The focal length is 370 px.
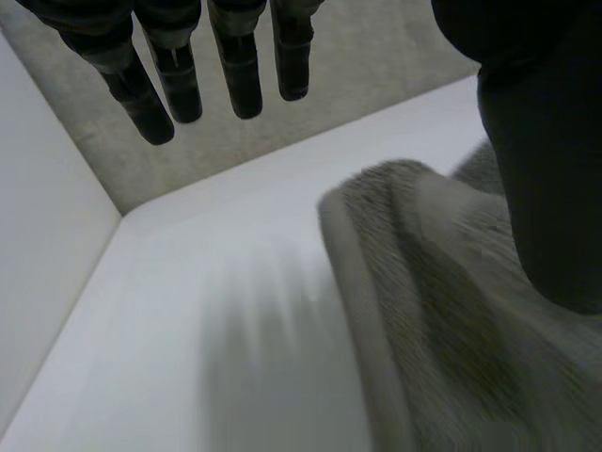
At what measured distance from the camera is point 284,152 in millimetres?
639

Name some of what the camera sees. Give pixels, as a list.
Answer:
- towel [442, 312]

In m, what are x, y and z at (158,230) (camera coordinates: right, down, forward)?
(-0.203, 0.002, 0.522)

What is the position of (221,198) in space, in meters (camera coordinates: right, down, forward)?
(-0.119, -0.046, 0.546)

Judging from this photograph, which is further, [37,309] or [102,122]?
[102,122]

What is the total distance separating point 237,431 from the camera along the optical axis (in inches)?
8.53

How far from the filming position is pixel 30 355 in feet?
1.11

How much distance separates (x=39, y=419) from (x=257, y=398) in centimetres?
18.8

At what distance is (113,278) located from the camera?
0.44 m

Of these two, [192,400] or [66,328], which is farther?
[66,328]

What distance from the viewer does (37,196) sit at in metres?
0.44

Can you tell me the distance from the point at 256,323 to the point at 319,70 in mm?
478

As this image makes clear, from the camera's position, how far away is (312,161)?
1.813ft

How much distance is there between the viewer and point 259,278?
33.8 centimetres

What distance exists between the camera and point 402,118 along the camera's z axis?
0.59 metres

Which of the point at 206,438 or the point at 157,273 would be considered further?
the point at 157,273

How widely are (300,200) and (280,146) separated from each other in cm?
24.5

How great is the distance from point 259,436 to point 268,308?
105mm
